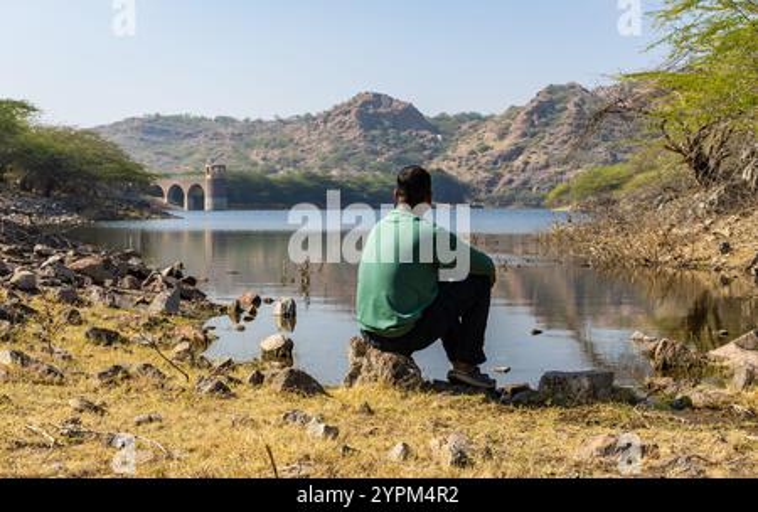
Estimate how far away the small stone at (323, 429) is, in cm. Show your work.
Edges: (307, 426), (339, 434)
Real span ≈ 23.2 cm
Span in pixels = sqrt((339 - 307)^2 + (434 - 426)^2) = 33 px
Focal length ≈ 820 px
Depth = focal length * real span / span in pixels = 820 * 23.2 / 33 = 576.5 cm
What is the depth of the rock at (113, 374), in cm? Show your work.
Edges: (98, 380), (128, 368)
Real span ≈ 30.6 cm
Span in pixels = sqrt((128 - 98)^2 + (380 - 368)^2) = 32 px
Depth = focal length * real span / span in pixels = 820 * 30.6 / 32 = 784.1 cm
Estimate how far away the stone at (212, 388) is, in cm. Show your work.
Edges: (196, 386), (234, 393)
Real span ≈ 35.1 cm
Span in pixels = sqrt((234 - 196)^2 + (393 - 386)^2) = 39 px
Depth = focal length * real span / span in pixels = 820 * 35.1 / 39 = 738.0 cm
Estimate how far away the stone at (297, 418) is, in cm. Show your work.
Edges: (282, 414), (312, 419)
Real span ≈ 23.0 cm
Span in pixels = sqrt((312 - 282)^2 + (419 - 414)^2) = 30 px
Depth = focal length * real span / span in pixels = 820 * 23.0 / 30 = 628.7 cm
